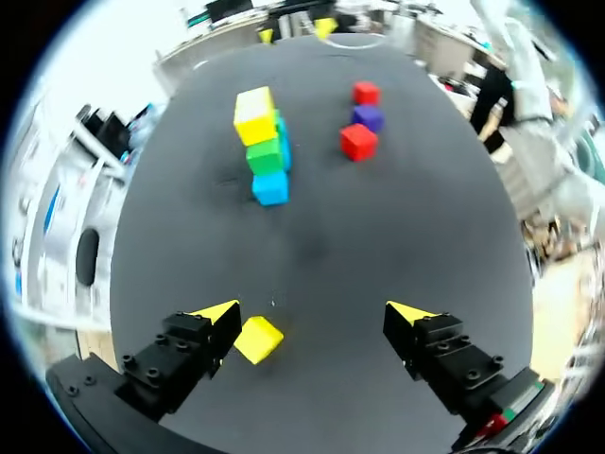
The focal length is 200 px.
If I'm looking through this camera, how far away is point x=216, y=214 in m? 0.222
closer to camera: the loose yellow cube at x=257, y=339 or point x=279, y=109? loose yellow cube at x=257, y=339
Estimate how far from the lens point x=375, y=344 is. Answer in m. 0.159
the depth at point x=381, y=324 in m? 0.166
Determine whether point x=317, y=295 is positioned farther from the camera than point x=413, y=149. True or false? false
